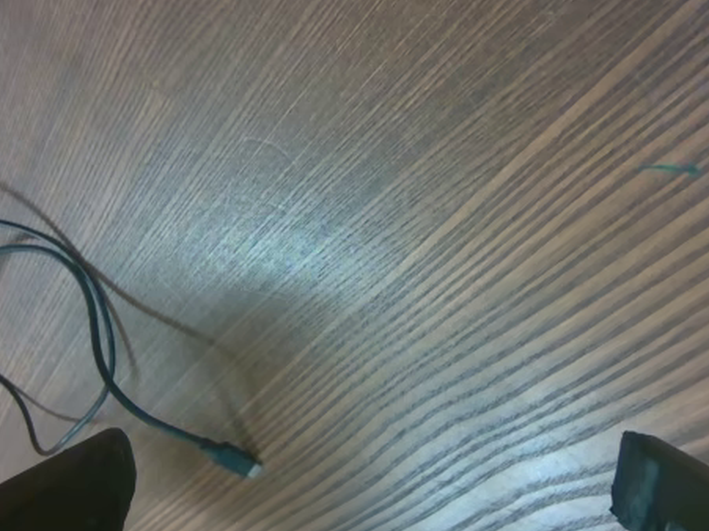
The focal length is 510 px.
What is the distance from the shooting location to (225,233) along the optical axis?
243mm

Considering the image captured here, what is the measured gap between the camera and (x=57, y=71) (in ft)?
0.821

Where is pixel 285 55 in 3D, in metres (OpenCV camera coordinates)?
(-0.027, -0.082, 0.201)

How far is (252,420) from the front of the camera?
0.282m

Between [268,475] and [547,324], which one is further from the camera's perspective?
[268,475]

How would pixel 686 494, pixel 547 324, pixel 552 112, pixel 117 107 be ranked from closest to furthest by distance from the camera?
pixel 686 494
pixel 552 112
pixel 547 324
pixel 117 107

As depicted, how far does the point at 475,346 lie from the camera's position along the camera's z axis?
0.693 ft

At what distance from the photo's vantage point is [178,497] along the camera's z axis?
0.335 m

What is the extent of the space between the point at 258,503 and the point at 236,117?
22.2 centimetres

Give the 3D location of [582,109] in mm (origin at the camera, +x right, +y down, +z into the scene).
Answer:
(76, -52, 165)

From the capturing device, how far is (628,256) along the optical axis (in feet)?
0.574

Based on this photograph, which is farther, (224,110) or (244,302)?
(244,302)

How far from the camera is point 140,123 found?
0.790ft

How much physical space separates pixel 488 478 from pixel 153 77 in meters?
0.236

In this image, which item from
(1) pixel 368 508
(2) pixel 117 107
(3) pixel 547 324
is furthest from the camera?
(1) pixel 368 508

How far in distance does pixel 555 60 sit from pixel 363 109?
7.0 centimetres

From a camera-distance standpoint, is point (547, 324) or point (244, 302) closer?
point (547, 324)

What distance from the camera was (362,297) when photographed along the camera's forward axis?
0.225 m

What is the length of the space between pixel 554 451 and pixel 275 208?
16.0 cm

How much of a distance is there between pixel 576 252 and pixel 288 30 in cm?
13.7

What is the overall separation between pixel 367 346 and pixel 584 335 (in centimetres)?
9.3

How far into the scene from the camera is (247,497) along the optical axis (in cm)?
30.7

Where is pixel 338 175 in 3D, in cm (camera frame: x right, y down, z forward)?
(-0.6, -3.7, 20.9)
